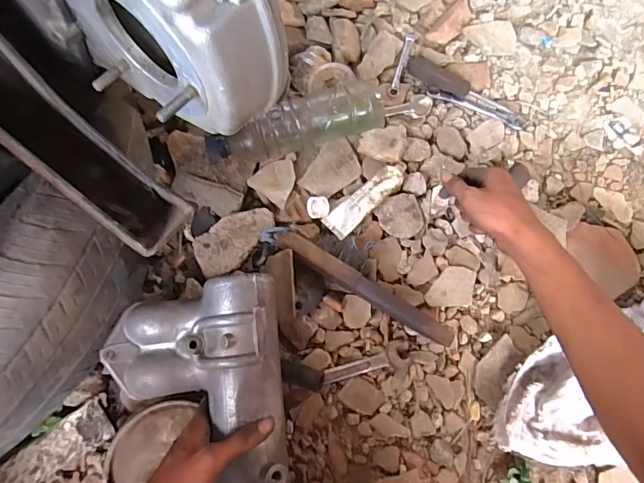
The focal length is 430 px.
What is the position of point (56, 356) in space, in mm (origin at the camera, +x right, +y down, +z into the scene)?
(-247, 107, 428)

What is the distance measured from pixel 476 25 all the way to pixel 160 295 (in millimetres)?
568

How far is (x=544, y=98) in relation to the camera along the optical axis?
584 mm

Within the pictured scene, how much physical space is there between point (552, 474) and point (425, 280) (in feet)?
0.868

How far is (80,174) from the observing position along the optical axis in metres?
0.390

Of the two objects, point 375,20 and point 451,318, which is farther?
point 375,20

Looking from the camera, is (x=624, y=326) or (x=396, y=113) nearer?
(x=624, y=326)

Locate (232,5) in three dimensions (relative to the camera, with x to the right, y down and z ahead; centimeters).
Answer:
(-4.9, -13.1, 23.7)

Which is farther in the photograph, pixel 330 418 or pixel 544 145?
pixel 544 145

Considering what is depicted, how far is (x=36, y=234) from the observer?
39.3cm

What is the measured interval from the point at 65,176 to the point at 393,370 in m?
0.400

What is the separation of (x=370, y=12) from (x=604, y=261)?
473 millimetres

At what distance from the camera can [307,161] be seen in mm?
567

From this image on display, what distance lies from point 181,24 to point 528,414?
513 millimetres

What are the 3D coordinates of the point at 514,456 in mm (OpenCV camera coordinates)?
(226, 252, 494)

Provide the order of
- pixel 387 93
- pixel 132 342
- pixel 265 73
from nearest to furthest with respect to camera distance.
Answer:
pixel 265 73
pixel 132 342
pixel 387 93

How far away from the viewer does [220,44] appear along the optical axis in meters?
0.244

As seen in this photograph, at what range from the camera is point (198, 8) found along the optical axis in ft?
0.759

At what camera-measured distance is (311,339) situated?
52.8 cm

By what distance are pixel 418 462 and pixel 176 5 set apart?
50.5 cm

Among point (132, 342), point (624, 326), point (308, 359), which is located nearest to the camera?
point (624, 326)

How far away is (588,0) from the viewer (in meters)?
0.599

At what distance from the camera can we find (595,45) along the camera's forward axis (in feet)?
1.906
